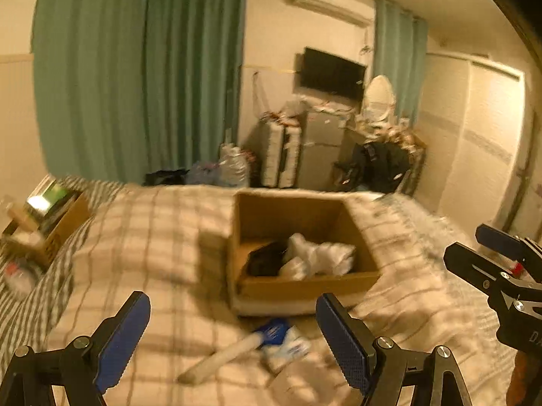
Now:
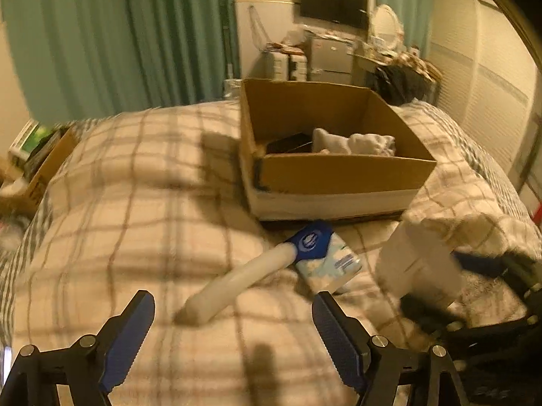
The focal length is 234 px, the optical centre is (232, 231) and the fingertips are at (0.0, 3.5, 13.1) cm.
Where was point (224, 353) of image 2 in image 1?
[209, 404]
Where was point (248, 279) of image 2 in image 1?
[227, 358]
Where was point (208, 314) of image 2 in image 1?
[200, 378]
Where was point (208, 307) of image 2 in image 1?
[200, 374]
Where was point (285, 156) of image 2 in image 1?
[259, 282]
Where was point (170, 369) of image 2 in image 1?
out of view
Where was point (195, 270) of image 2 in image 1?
[193, 350]
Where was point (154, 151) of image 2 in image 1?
[162, 249]
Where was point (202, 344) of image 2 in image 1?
[196, 396]
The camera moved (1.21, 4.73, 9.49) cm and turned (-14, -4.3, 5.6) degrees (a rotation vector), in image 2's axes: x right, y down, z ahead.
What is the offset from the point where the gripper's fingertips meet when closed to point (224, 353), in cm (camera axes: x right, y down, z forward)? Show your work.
Match in image 1: (209, 404)
Lens distortion: too large to triangulate
Estimated depth ~ 12.7 cm
Right of the camera ~ -0.5 cm
Down from the camera ~ 7.3 cm
Offset = (right, down, depth) - fingertips = (-0.5, 7.3, 12.7) - (0.0, 3.5, 13.1) = (-0.5, 3.8, -0.4) cm
Between the fingers? no
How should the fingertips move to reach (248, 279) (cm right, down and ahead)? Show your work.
Match in image 1: (227, 358)
Lens distortion: too large to triangulate
Estimated depth ~ 17.7 cm
Right of the camera = (x - centre x) * depth / focal length = (248 - 232) * 17.7 / 234 = 1.2 cm
Down from the camera = (y - centre y) * depth / focal length = (279 - 231) * 17.7 / 234 = 3.6 cm
Offset = (right, down, depth) - fingertips = (1.2, 3.6, 17.7) - (0.0, 3.5, 13.1) = (1.2, 0.1, 4.6) cm
Between the fingers? no
